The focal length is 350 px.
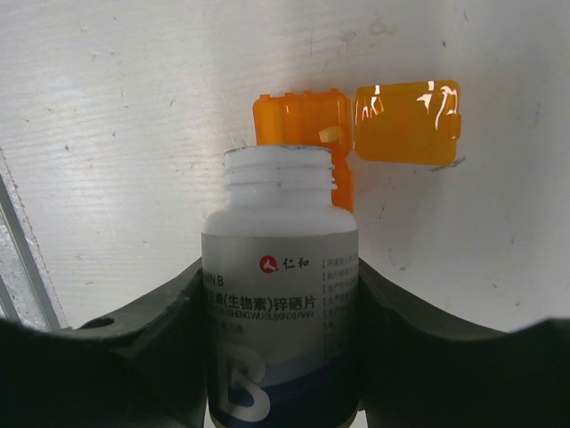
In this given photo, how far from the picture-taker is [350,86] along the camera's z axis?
15.4 cm

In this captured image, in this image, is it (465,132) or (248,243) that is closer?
(248,243)

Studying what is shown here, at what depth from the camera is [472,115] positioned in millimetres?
151

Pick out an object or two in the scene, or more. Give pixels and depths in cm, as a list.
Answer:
- stubby orange cup (301, 120): 14.5 cm
- white bottle (280, 294): 9.2 cm

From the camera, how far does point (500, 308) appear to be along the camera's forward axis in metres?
0.182

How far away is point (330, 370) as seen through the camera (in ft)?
0.321

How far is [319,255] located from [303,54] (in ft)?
0.327

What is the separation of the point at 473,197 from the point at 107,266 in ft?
0.671

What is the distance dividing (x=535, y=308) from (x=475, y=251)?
0.047m

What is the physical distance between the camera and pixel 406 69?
0.148m

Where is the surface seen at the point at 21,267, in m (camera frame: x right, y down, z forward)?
(-0.169, 0.033, 0.219)

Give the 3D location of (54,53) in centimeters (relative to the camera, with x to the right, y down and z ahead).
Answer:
(-11.2, -7.8, 16.6)

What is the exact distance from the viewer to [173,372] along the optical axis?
0.078 metres

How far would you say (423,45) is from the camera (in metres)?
0.144

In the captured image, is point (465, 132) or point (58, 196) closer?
point (465, 132)

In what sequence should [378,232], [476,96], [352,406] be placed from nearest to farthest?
[352,406] < [476,96] < [378,232]

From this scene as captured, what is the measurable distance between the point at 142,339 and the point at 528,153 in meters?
0.170

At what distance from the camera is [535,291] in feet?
0.579
